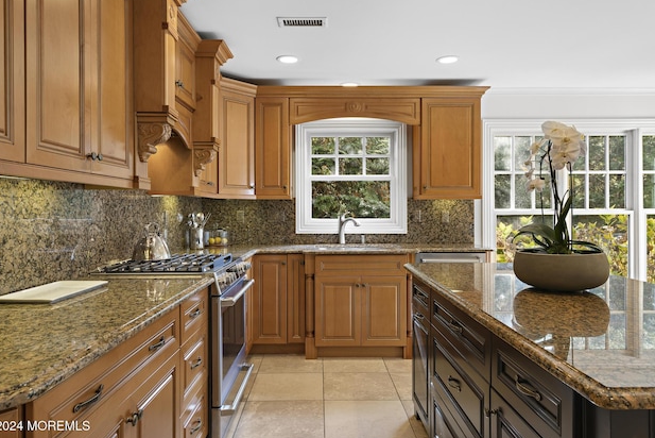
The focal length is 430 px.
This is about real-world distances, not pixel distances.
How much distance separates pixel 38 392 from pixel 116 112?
1.35 metres

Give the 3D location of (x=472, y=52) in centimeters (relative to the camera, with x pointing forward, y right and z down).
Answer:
(333, 111, -127)

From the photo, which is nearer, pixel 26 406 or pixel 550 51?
pixel 26 406

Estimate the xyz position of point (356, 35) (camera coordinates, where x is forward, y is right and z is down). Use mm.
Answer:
(2992, 197, -1265)

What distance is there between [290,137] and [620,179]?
133 inches

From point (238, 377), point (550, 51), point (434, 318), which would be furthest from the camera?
point (550, 51)

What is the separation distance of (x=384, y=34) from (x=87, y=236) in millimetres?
2251

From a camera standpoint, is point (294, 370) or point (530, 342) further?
point (294, 370)

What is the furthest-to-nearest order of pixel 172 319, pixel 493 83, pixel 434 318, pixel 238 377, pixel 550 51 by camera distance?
pixel 493 83 > pixel 550 51 > pixel 238 377 > pixel 434 318 > pixel 172 319

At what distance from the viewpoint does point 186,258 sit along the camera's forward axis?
259 centimetres

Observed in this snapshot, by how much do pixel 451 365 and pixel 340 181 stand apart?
2830 mm

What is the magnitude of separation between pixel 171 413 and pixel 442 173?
10.2 ft

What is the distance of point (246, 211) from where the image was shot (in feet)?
14.1

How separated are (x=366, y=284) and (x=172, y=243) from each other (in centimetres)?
162

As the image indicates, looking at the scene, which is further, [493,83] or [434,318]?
[493,83]

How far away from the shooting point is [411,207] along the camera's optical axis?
4.37m

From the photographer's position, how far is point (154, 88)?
2021mm

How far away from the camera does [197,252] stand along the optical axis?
330cm

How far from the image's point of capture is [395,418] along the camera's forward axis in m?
2.57

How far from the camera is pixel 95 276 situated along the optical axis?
6.68ft

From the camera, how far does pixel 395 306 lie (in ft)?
12.0

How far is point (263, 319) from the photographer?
369 cm

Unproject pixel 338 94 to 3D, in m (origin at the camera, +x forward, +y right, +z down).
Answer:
(3.96, 0.10, -1.14)
